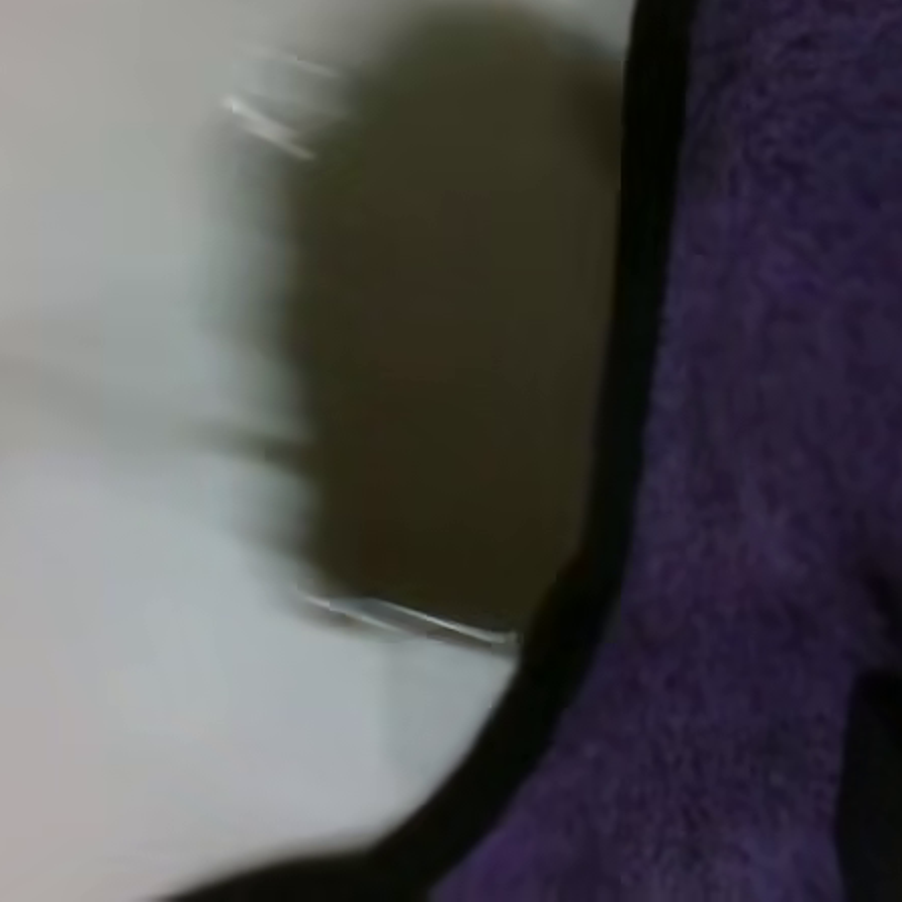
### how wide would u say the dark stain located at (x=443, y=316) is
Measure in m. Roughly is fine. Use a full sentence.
Measured across, the dark stain located at (x=443, y=316) comes to 0.04m.

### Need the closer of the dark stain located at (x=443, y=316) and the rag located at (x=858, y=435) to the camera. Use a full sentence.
Comparing how far the dark stain located at (x=443, y=316) and the rag located at (x=858, y=435) are from the camera, the nearer is the rag.

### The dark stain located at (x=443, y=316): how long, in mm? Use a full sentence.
Along its longest axis, the dark stain located at (x=443, y=316) measures 75mm.

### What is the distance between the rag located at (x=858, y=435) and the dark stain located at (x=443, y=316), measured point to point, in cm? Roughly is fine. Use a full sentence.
The direct distance between the rag located at (x=858, y=435) and the dark stain located at (x=443, y=316) works out to 5cm.

